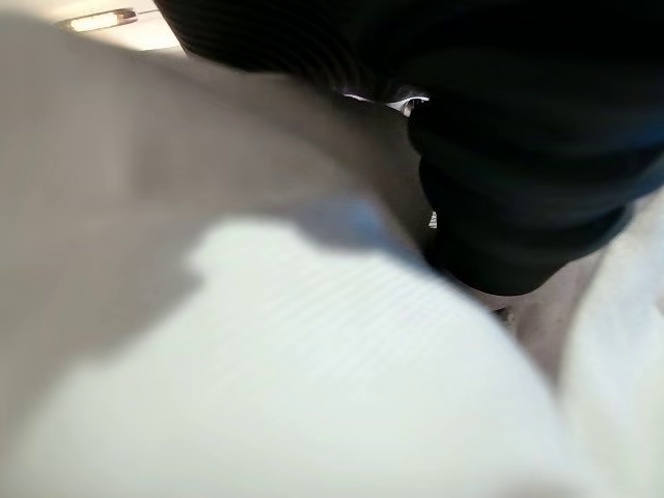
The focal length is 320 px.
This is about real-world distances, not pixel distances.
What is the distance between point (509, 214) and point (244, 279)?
66 mm

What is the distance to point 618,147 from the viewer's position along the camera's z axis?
62 mm

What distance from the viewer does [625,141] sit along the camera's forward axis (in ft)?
0.20

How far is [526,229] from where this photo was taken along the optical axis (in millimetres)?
81

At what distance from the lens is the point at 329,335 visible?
0.08 meters

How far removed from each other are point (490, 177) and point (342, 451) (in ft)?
0.26

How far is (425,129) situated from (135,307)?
7.8 cm

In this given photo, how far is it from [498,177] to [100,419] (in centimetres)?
9.5

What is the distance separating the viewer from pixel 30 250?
84 mm

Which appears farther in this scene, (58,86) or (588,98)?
(58,86)

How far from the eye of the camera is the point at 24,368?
6.6 cm

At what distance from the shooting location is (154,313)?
2.84 inches

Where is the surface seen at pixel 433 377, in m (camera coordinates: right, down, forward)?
(0.025, 0.029, 0.086)

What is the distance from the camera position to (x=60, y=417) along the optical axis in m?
0.06

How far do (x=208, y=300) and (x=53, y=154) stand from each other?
0.218ft

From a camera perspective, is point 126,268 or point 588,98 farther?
point 126,268

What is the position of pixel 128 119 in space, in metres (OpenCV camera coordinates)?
(-0.055, -0.039, 0.084)

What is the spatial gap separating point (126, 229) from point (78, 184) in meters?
0.02

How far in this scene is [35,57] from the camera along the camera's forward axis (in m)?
0.10

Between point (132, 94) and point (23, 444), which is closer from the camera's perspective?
point (23, 444)

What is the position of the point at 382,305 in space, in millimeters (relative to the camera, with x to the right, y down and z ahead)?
(11, 10, 84)
